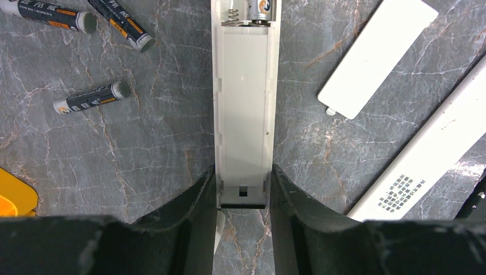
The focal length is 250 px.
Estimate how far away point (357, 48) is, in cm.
12.0
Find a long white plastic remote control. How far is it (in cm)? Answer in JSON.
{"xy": [244, 103], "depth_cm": 11.2}
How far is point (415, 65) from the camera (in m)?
0.124
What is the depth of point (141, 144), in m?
0.152
